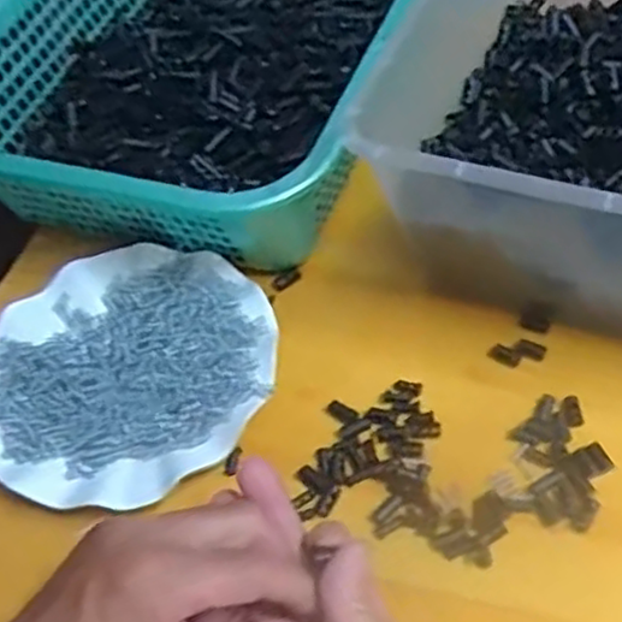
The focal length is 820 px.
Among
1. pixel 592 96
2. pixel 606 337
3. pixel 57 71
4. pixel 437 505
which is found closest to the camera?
pixel 437 505

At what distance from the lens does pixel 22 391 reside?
0.53 meters

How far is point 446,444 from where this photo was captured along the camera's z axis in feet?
1.54

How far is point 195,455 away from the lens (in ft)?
1.57

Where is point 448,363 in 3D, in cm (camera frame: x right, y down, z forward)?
(8.6, 3.3, 50.3)

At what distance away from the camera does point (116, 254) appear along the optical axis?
583 mm

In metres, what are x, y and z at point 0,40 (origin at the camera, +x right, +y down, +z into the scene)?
(-0.208, -0.185, 0.640)

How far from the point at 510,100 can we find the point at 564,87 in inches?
1.53

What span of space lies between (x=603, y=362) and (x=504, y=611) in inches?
6.57

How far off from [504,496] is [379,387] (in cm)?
10.7

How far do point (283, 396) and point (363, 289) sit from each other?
0.308ft

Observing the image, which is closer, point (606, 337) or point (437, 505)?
point (437, 505)

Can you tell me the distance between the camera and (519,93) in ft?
1.83

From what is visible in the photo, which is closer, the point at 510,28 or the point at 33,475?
the point at 33,475

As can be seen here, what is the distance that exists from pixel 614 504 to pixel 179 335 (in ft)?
0.93

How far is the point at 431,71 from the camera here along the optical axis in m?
0.51

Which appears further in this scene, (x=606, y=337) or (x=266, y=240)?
(x=266, y=240)

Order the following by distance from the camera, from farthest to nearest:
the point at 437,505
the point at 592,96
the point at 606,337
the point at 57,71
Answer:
1. the point at 57,71
2. the point at 592,96
3. the point at 606,337
4. the point at 437,505

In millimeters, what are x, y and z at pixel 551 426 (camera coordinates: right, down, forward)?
(141, 68, 461)

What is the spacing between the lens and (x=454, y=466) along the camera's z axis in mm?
460

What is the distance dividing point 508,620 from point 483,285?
8.43 inches

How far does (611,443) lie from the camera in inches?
17.62

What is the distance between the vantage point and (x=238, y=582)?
0.32 m
